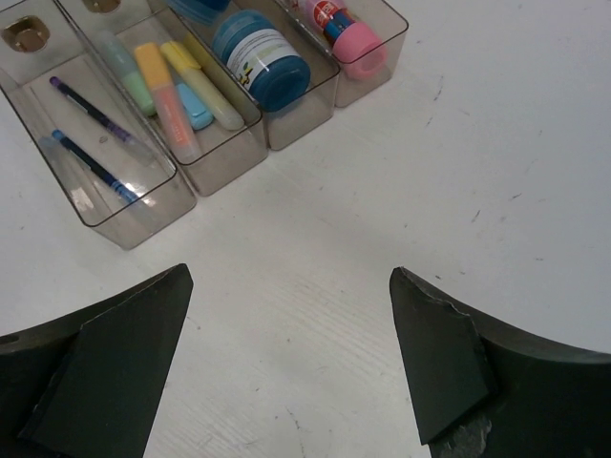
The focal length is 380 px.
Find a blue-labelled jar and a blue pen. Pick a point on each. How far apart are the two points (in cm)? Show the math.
Blue-labelled jar: at (249, 45), depth: about 31.1 cm
Blue pen: at (100, 172), depth: about 33.5 cm
Offset in the image plane: about 17.2 cm
Depth offset = 33.5 - 31.1 = 2.4 cm
Straight-line distance = sqrt(offset in the image plane^2 + depth offset^2) = sqrt(17.2^2 + 2.4^2) = 17.4 cm
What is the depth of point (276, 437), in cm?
27.4
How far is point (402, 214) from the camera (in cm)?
33.4
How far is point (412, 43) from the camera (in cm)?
39.9
